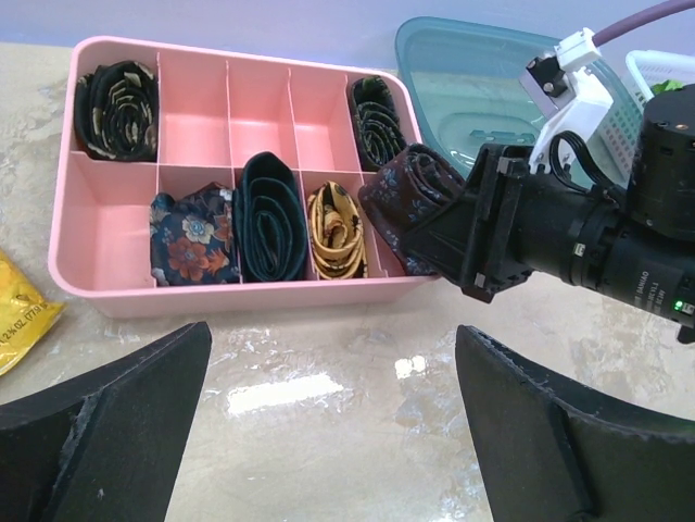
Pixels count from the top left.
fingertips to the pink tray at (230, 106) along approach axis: 13.5 inches.
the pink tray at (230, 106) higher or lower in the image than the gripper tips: Higher.
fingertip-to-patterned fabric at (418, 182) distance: 8.3 inches.
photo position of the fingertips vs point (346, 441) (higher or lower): Higher.
